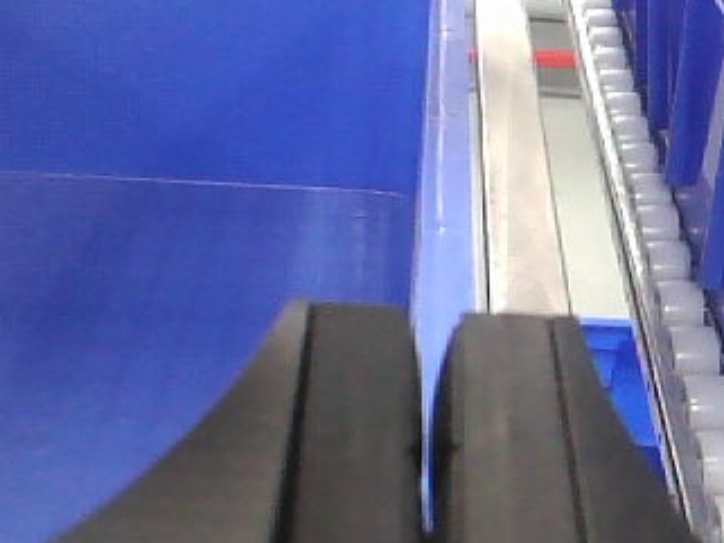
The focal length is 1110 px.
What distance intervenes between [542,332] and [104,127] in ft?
1.726

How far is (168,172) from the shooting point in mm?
621

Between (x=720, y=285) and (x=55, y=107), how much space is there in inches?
14.10

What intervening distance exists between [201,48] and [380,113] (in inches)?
3.93

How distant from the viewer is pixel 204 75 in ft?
1.921

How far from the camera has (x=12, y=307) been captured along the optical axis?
21.21 inches

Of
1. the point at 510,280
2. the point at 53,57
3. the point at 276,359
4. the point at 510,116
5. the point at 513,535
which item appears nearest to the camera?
the point at 513,535

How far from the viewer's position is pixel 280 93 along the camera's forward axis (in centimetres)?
58.9

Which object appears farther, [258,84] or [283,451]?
[258,84]

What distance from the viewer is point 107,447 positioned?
46.8cm

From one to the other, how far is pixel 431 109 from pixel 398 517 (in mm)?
303

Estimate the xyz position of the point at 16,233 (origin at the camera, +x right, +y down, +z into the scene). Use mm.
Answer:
(-177, -21, 586)

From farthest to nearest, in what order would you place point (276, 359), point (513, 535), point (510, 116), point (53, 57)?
point (510, 116) > point (53, 57) > point (276, 359) > point (513, 535)

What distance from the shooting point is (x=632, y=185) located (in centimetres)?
67.3

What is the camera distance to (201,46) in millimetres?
576

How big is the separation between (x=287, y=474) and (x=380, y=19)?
492 millimetres

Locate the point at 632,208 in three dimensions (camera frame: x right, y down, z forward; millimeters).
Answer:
(161, -37, 657)

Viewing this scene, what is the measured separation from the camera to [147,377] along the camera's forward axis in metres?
0.502

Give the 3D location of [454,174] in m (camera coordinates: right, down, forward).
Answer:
(0.029, -0.030, 0.347)

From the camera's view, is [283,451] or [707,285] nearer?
[283,451]

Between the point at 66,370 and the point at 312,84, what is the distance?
192 millimetres

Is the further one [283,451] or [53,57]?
[53,57]

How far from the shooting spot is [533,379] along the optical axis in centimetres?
10.4
